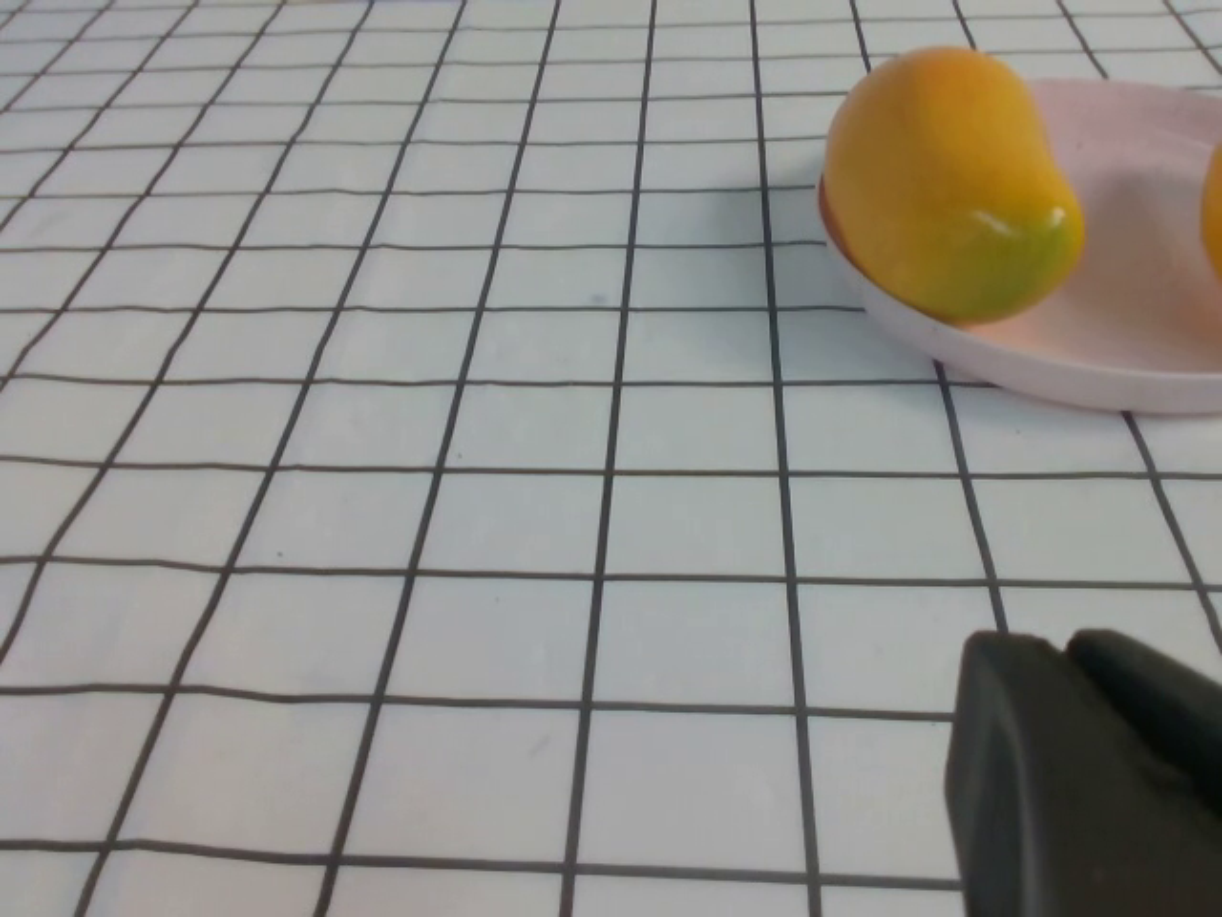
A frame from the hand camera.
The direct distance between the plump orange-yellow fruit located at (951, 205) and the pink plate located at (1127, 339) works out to 2.8in.
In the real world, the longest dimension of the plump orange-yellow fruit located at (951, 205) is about 3.6in.
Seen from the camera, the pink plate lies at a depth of 13.9in.
